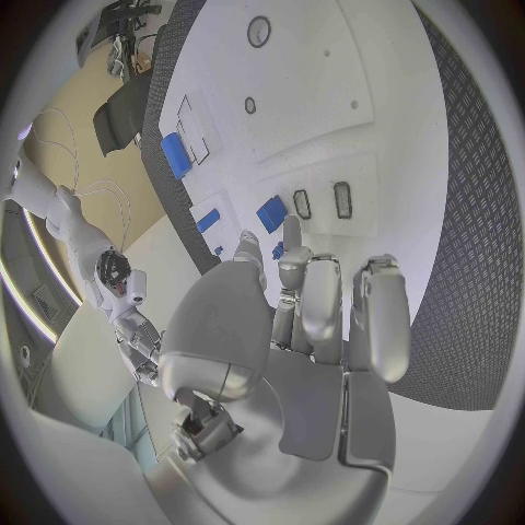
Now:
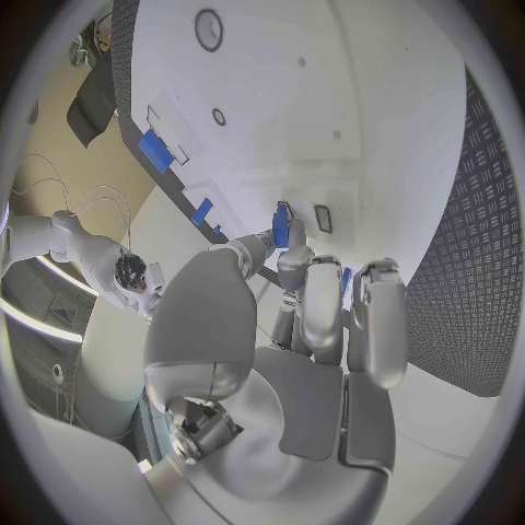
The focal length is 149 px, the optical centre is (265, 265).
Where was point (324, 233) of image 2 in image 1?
[341, 221]
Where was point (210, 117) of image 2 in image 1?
[241, 107]
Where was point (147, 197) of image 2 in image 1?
[151, 225]
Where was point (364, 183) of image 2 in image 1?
[379, 152]
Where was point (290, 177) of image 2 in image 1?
[310, 161]
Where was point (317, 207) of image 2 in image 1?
[337, 185]
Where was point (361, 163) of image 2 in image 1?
[375, 133]
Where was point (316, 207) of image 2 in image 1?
[336, 186]
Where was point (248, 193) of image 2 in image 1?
[263, 191]
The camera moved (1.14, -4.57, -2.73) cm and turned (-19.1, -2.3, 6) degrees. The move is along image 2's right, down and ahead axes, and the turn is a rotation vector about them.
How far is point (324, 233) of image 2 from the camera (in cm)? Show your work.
Match in image 1: (341, 221)
Lens distortion: too large to triangulate
Depth ≈ 11.6 cm
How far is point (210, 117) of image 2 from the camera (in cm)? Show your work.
Match in image 1: (241, 107)
Lens distortion: too large to triangulate
Depth ≈ 9.1 cm
